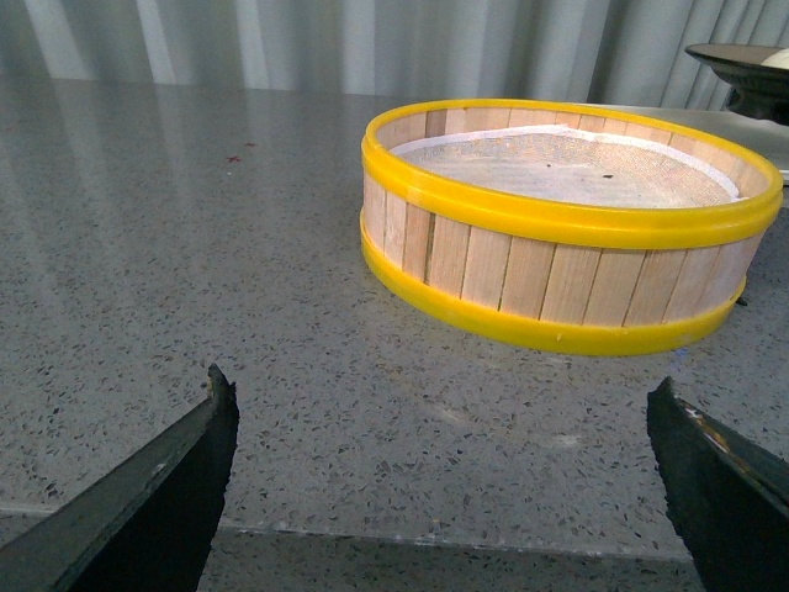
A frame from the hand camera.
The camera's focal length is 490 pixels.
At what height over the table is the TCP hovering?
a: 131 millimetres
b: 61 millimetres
b
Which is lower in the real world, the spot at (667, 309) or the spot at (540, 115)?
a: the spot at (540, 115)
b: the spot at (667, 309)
b
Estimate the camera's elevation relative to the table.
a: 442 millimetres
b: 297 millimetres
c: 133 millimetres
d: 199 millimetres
c
